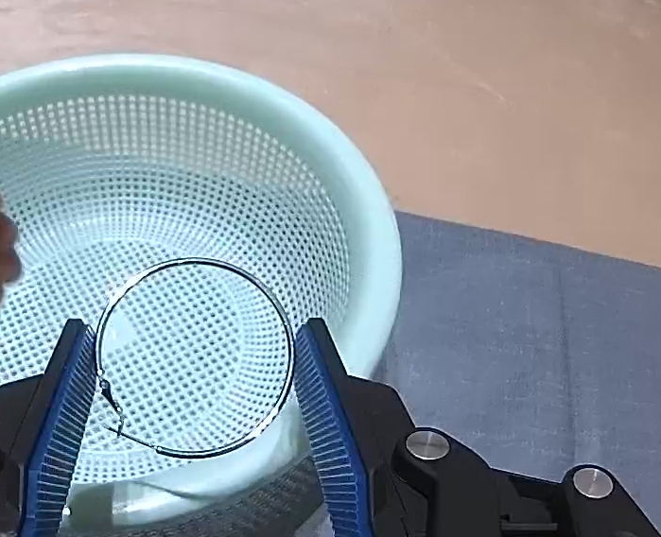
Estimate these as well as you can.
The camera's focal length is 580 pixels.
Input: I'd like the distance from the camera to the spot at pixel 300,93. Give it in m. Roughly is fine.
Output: 0.37
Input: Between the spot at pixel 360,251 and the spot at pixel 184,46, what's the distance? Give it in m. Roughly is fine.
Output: 0.29
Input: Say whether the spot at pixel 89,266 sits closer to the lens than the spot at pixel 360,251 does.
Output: Nope.
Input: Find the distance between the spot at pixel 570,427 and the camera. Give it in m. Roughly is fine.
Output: 0.23
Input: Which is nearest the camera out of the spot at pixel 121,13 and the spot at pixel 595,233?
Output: spot at pixel 595,233
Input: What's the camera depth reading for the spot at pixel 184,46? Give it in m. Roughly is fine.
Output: 0.40
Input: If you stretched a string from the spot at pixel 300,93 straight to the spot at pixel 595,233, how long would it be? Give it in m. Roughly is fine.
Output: 0.21
